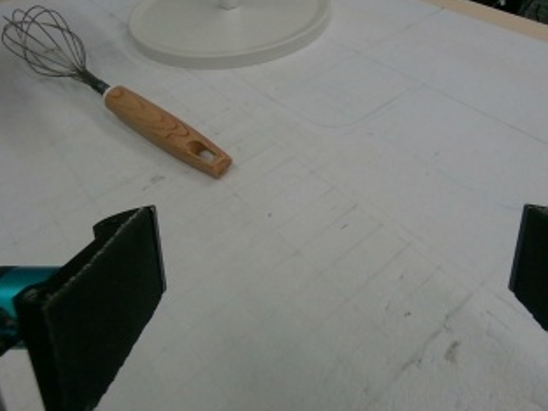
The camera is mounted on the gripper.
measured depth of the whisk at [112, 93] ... 29.0 cm
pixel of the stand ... [231, 32]
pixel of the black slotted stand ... black slotted stand not found
